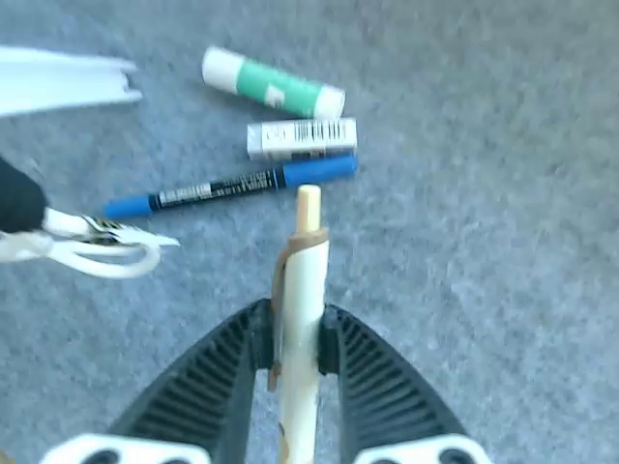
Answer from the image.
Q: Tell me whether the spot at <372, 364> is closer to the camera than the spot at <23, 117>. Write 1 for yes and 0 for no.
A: 1
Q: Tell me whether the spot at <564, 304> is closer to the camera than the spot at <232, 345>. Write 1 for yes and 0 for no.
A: 0
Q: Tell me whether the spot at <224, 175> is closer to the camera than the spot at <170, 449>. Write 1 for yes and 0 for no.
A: 0
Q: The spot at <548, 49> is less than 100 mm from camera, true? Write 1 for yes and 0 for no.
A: 0
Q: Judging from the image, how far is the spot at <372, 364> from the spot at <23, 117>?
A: The Euclidean distance from the spot at <372, 364> to the spot at <23, 117> measures 265 mm.
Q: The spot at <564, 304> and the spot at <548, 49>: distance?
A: distance from the spot at <564, 304> to the spot at <548, 49> is roughly 151 mm
